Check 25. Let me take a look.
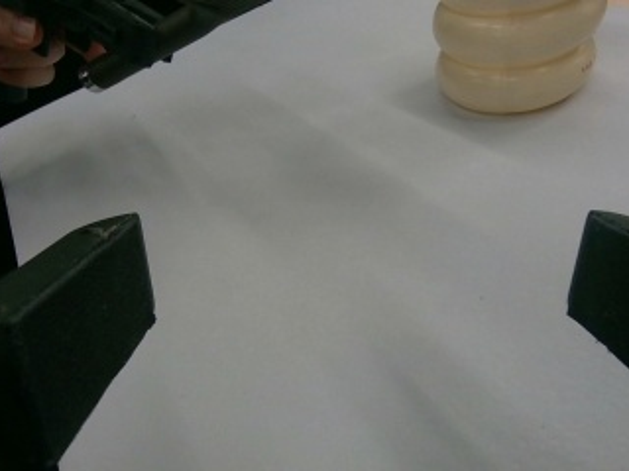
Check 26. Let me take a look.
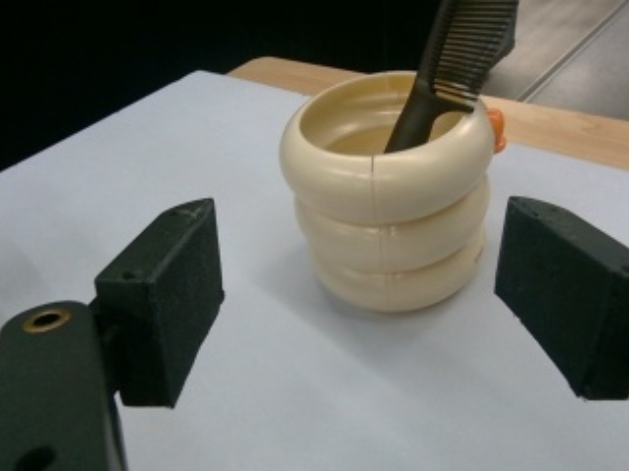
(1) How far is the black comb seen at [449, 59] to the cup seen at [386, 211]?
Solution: 7.5 cm
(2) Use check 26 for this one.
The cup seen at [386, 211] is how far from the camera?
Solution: 18.2 cm
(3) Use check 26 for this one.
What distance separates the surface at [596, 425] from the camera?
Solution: 17.4 cm
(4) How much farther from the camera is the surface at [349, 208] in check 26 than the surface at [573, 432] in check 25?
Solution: 4.3 cm
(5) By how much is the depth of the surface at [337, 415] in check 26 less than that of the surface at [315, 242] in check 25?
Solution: 4.3 cm
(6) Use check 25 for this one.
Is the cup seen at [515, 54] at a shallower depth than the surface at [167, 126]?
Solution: yes
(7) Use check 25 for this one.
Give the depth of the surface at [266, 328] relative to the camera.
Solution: 21.0 cm
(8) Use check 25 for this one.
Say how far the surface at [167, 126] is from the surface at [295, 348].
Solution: 28.1 cm
